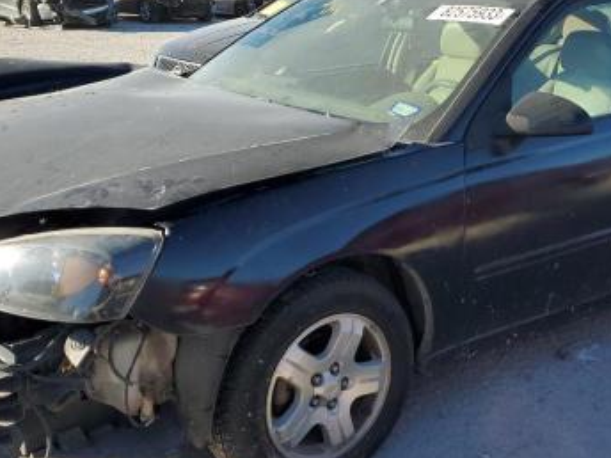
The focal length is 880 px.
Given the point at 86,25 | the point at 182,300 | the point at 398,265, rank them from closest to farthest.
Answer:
the point at 182,300
the point at 398,265
the point at 86,25

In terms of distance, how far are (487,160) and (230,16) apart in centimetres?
2149

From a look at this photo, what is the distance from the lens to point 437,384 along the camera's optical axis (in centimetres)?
369

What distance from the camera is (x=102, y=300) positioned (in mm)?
2457

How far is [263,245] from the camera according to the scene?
8.60 ft

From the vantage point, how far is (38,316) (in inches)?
98.6

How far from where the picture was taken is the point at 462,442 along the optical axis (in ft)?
10.7

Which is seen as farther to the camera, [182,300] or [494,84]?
[494,84]

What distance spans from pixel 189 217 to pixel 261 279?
0.28 metres

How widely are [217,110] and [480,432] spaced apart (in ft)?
5.28

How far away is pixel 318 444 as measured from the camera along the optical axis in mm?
3027

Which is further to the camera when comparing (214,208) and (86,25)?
(86,25)

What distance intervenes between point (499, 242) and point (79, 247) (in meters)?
1.55

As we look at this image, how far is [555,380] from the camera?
3.71m

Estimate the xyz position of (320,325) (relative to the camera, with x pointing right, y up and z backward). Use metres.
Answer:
(0.05, -0.31, -2.86)

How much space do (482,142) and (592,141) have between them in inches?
24.6

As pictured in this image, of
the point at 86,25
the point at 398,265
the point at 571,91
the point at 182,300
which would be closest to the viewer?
the point at 182,300

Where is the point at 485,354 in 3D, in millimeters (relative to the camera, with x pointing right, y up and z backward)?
(822, -571, -3968)

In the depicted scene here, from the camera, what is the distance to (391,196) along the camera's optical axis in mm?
2908

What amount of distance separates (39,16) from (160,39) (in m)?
3.94

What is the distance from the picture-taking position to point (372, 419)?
121 inches

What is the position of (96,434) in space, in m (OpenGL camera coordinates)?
(-0.70, -0.69, -3.04)
